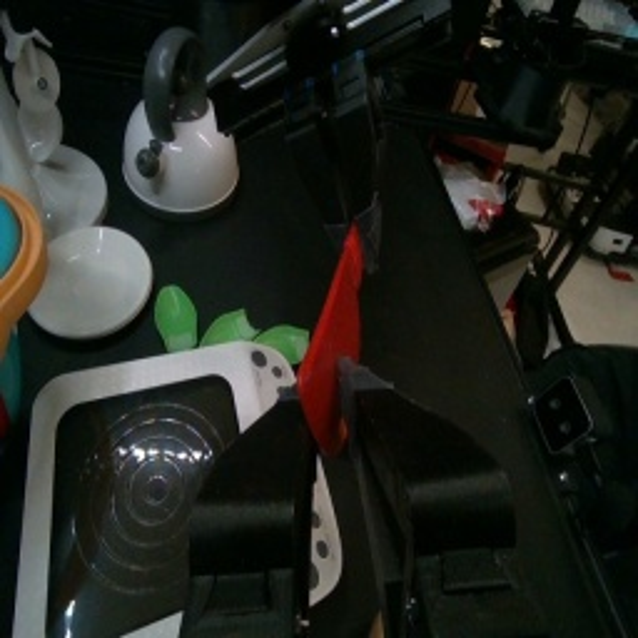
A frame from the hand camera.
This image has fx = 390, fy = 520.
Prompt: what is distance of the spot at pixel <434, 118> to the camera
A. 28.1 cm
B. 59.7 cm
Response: B

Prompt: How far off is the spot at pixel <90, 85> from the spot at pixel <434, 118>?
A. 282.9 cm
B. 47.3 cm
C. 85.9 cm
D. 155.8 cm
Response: B

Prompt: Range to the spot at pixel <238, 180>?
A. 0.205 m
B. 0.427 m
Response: B

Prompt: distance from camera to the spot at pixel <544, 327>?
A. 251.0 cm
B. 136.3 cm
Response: B

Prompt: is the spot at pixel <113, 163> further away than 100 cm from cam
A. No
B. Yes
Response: A

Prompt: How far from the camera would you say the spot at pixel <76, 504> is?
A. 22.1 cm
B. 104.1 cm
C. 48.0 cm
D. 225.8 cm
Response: A

